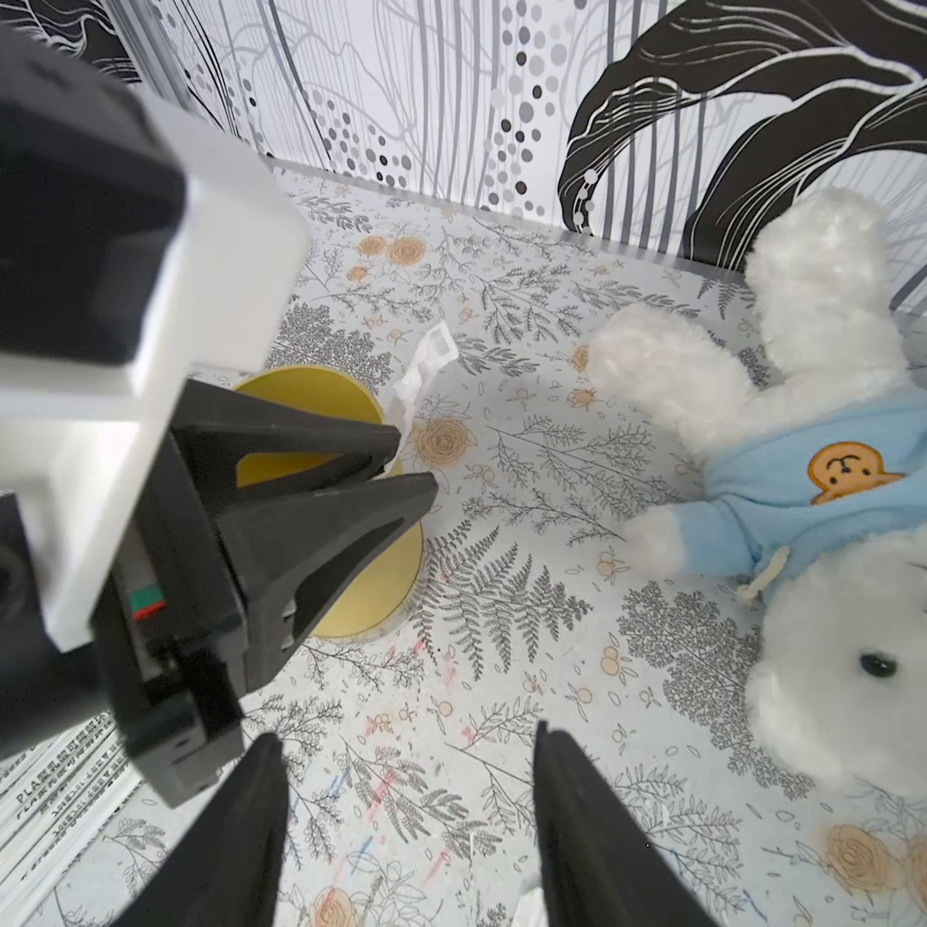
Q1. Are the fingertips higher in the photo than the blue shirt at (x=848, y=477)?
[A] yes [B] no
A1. B

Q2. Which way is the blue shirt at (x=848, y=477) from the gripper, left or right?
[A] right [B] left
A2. A

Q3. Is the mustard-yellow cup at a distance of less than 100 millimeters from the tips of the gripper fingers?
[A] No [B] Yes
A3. A

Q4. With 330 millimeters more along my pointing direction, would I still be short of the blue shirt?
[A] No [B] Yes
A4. A

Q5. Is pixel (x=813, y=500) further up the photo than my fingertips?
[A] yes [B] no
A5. A

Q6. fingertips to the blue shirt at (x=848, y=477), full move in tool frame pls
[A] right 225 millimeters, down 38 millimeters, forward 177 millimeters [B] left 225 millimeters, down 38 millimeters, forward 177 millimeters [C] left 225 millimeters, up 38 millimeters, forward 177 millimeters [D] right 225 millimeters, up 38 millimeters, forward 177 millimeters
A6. A

